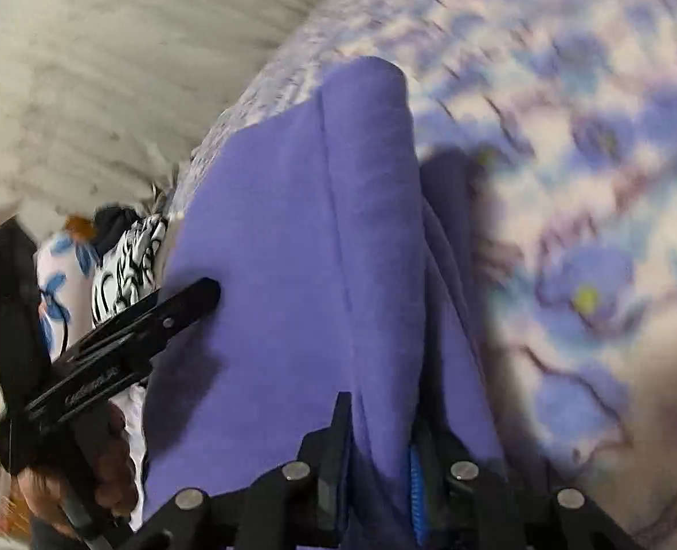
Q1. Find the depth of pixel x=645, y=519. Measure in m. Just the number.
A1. 0.057

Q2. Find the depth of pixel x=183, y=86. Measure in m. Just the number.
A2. 1.157

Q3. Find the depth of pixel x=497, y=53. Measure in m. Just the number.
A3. 0.202

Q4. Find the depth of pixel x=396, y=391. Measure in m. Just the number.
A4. 0.096

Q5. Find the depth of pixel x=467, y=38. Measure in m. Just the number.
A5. 0.236

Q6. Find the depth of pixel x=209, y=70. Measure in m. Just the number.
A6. 1.128

